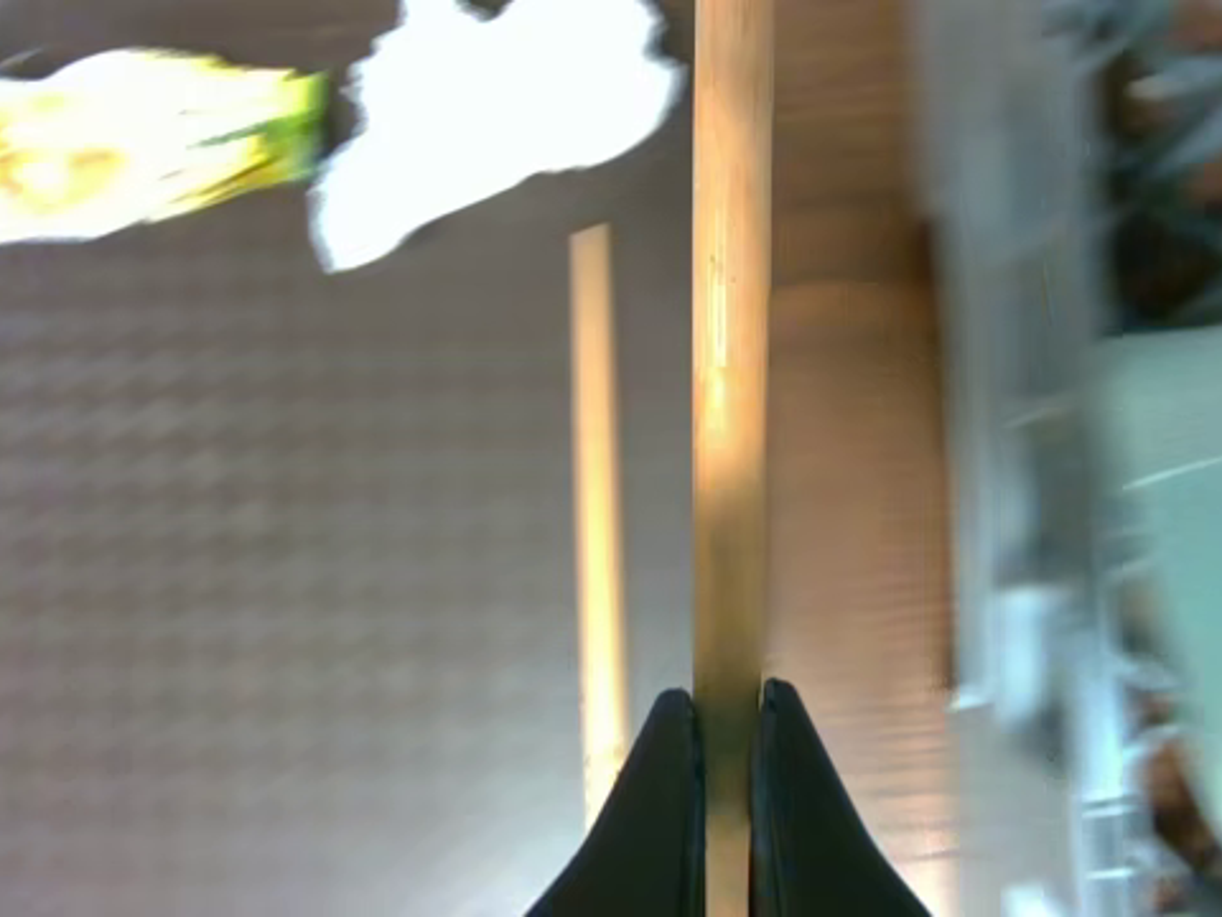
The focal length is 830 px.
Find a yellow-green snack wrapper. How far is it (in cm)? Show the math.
Location: (90, 151)
Edges: (107, 52), (137, 223)
Size in the image = √((137 - 107)² + (223 - 52)²) = 174 px
Actual size ≈ 5.7 cm
Depth = focal length × actual size / size in the image = 830 × 5.7 / 174 = 27.2 cm
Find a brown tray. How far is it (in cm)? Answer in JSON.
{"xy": [238, 497], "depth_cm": 28.0}
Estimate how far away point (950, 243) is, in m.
0.274
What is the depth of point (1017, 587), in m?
0.205
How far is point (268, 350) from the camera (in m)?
0.285
